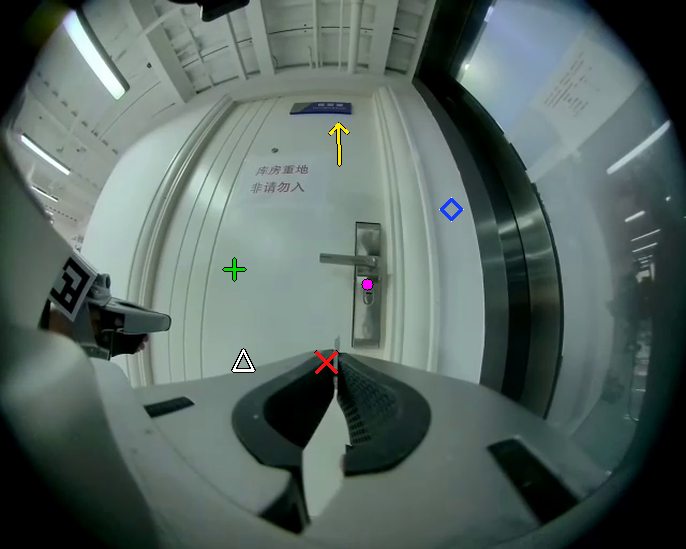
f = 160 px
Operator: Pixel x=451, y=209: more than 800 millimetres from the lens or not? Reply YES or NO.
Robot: NO
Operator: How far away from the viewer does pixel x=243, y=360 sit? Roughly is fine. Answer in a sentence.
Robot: The depth is 365 millimetres.
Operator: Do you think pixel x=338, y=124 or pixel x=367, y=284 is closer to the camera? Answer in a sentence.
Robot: Pretty sure it's pixel x=367, y=284.
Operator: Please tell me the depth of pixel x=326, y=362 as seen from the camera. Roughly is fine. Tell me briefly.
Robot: 97 millimetres.
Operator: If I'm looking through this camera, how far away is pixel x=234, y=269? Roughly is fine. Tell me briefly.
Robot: 415 millimetres or so.
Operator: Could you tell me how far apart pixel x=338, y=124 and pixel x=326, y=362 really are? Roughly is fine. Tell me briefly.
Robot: approx 836 millimetres
